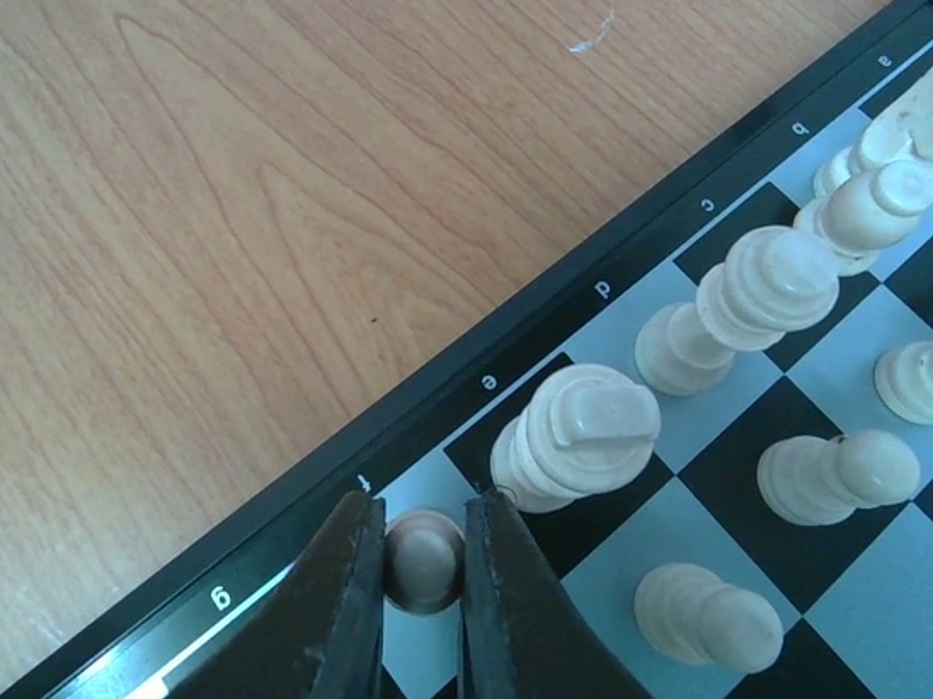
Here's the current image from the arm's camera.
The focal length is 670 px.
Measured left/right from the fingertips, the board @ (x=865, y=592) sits 7.9 centimeters to the right.
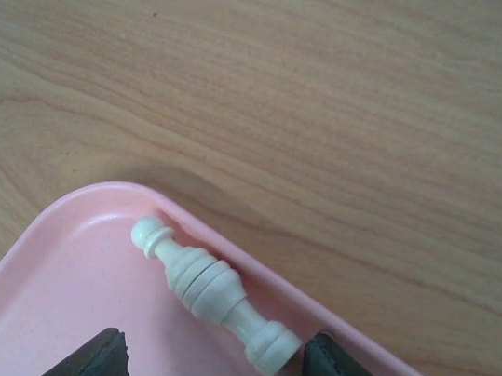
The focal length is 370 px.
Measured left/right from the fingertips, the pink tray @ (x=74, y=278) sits 4.9 centimeters to the left.
